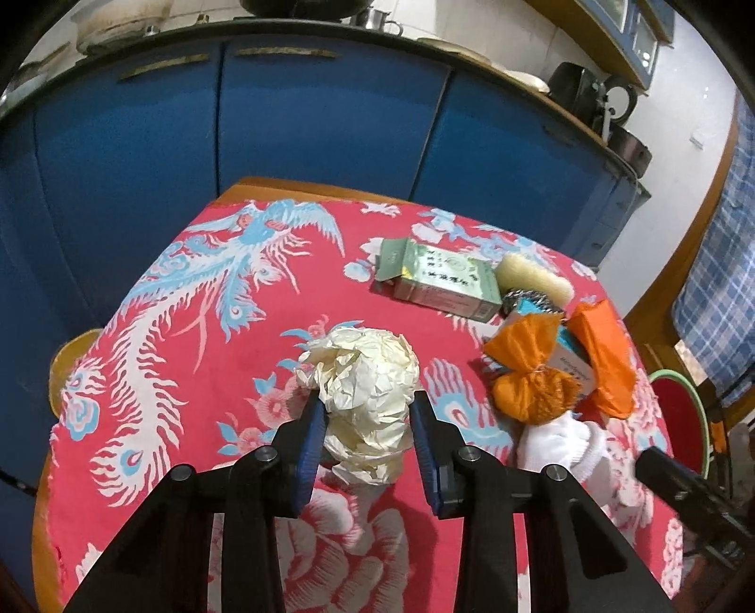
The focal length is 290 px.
To get the orange bag at 538,392 over to the floral cloth at 189,377, would it have to go right or left in the image?
left

When the orange bag at 538,392 is moved over to the green box at 441,279, does it end up farther from the camera or closer to it?
farther

Direction in the image for moving the floral cloth at 189,377 to the green box at 441,279? Answer up or down.
up

Is the green box at 441,279 closer to the camera than the floral cloth at 189,377? Answer closer if so, farther if not.
farther

